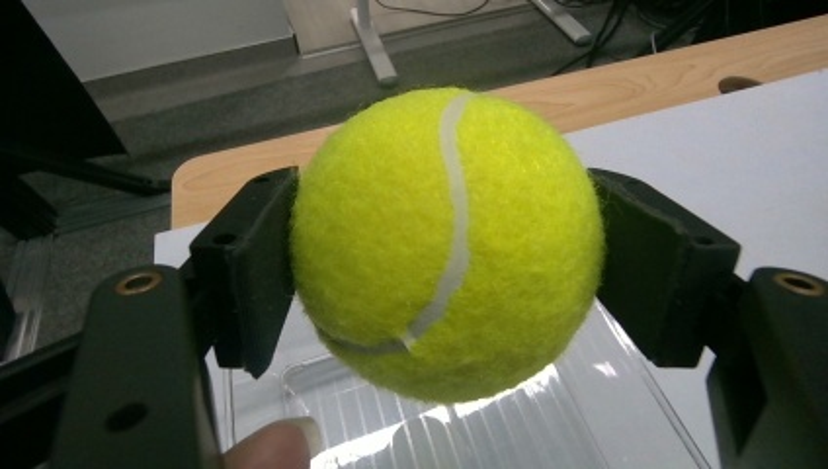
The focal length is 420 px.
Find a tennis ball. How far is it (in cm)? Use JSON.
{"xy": [446, 231], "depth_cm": 7.7}
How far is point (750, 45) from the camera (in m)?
0.472
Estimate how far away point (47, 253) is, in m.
1.072
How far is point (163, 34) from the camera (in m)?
1.468
